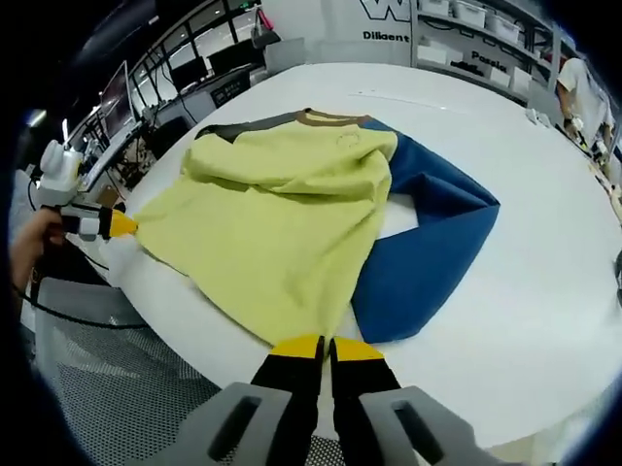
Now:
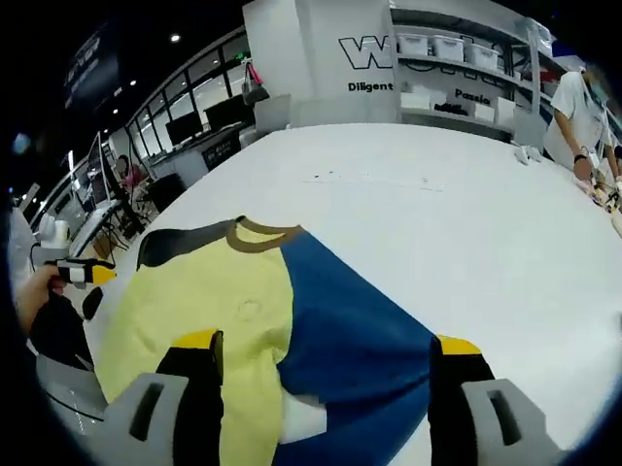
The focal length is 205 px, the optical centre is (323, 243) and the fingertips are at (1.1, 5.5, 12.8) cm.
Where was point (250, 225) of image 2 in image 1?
[318, 114]
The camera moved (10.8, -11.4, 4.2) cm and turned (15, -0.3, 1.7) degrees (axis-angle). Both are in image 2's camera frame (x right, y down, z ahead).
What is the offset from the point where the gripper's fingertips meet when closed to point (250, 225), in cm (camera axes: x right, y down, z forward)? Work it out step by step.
Same point in image 1: (318, 114)
Lens distortion: noticeable, but triangulation still works here
With the camera's turn undone = (318, 114) rotated by (-15, 0.3, -1.7) degrees = (317, 180)
Shift in x = 317 − 250 = 67 px
Pixels from centre = 317 − 323 = -6 px
Depth = (focal length × move right − pixels from centre × move ahead) ÷ shift = (205 × 10.8 − (-6) × 4.2) ÷ 67 = (2214 − (-25.2)) ÷ 67 = 2239.2 ÷ 67 = 33.4 cm
Right of the camera ≈ -12.4 cm
Down from the camera ≈ -3.1 cm
Offset = (right, down, depth) − fingertips = (-12.4, -3.1, 33.4) − (1.1, 5.5, 12.8) = (-13.5, -8.6, 20.6) cm
Would the fingertips close on that exact spot? no
